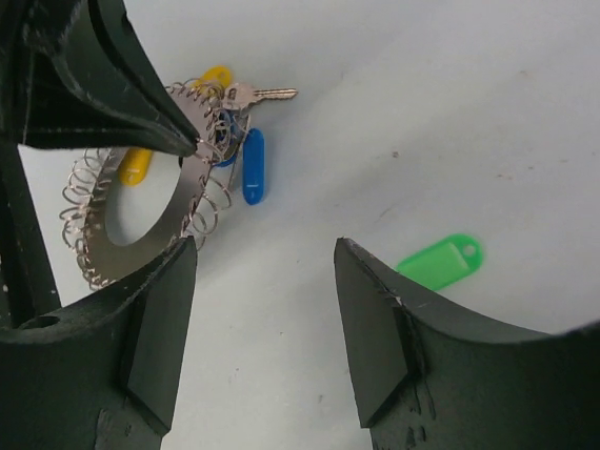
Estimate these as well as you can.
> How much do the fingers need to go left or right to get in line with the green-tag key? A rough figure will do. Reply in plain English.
The TCP must translate sideways to align with the green-tag key, by 93 mm to the right.
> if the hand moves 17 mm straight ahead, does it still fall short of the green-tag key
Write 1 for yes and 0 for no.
1
